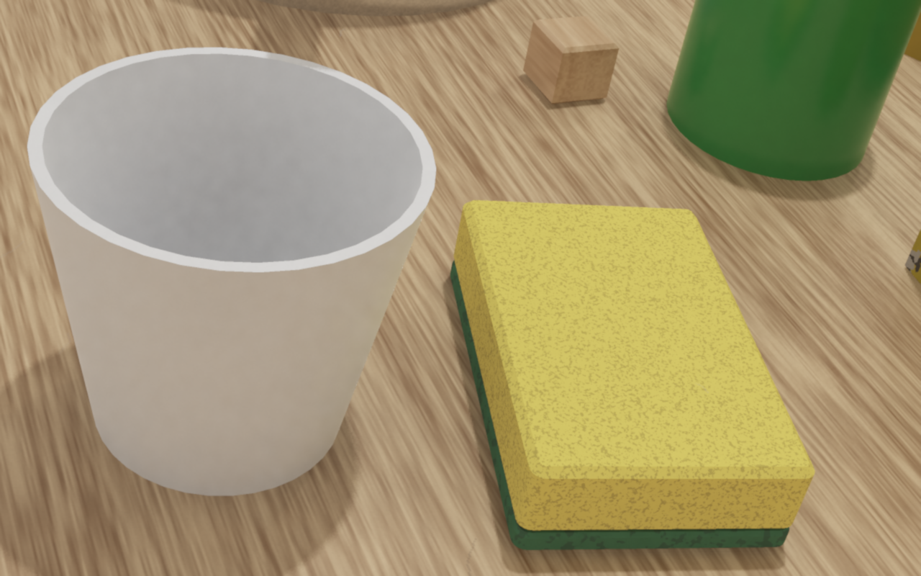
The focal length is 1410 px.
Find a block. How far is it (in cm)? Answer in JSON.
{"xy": [570, 59], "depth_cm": 49.2}
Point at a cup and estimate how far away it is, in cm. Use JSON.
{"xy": [229, 190], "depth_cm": 35.8}
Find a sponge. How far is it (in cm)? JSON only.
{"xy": [621, 382], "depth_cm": 34.6}
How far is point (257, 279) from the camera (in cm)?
27.8
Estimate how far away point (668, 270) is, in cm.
38.7
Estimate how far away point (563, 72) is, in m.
0.495
